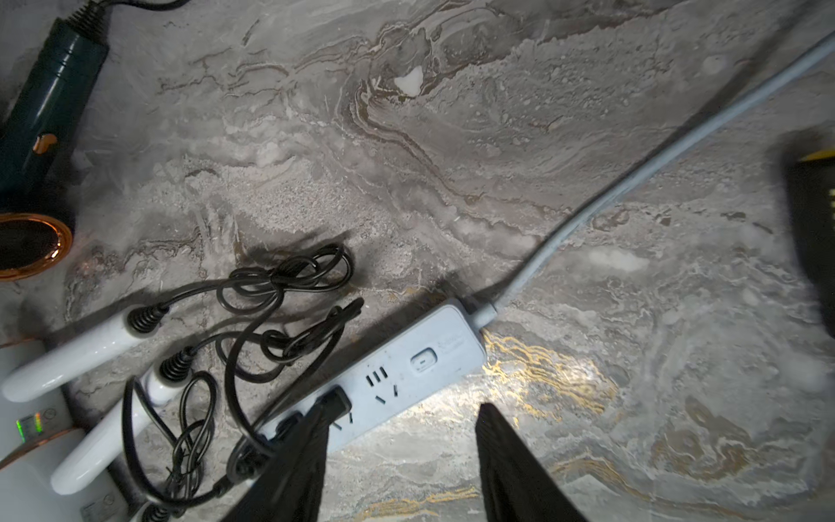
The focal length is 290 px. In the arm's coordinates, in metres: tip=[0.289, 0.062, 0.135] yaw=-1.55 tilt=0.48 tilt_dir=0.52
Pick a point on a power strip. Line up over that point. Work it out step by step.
Power strip: at (436, 350)
Spot straight below the gripper: (443, 331)
Error right in the image ≈ -0.004 m
Error up in the image ≈ -0.012 m
Image right, in the arm's axes = (cos(yaw), sin(yaw)) = (cos(-1.55), sin(-1.55)) = (0.021, -1.000)
Image up, in the arm's axes = (-sin(yaw), cos(yaw)) = (1.000, 0.021)
Move = error right × image right + error up × image up = -0.004 × (0.021, -1.000) + (-0.012) × (1.000, 0.021) = (-0.012, 0.004) m
New position = tip + move = (0.289, 0.062) + (-0.012, 0.004) = (0.277, 0.066) m
Distance to move = √((-0.012)² + 0.004²) = 0.013 m
Lined up already (within 0.02 m)? 0.013 < 0.02, so yes
